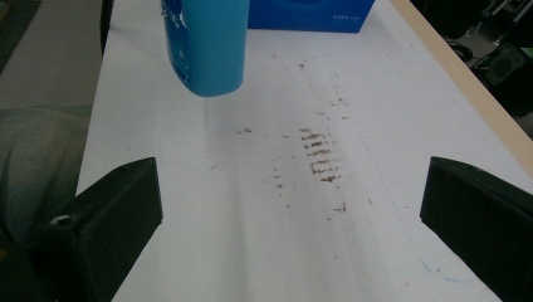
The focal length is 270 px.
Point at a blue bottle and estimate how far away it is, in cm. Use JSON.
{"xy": [206, 23], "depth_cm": 15.7}
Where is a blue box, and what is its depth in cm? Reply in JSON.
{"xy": [337, 15], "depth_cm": 42.4}
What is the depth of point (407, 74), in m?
0.417
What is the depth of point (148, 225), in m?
0.086
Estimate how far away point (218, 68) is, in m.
0.183
